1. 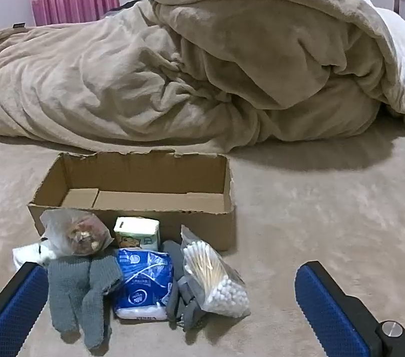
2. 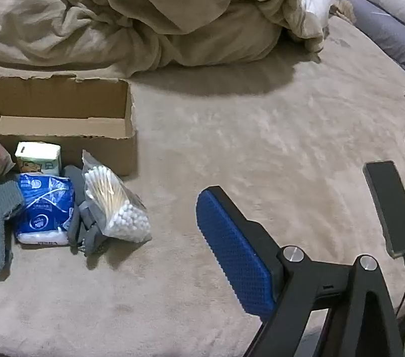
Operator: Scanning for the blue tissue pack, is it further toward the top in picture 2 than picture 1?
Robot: Yes.
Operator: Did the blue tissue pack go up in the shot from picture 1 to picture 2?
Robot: Yes.
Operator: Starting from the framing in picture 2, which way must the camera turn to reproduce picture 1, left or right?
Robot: Left.
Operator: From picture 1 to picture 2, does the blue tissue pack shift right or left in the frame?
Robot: Left.
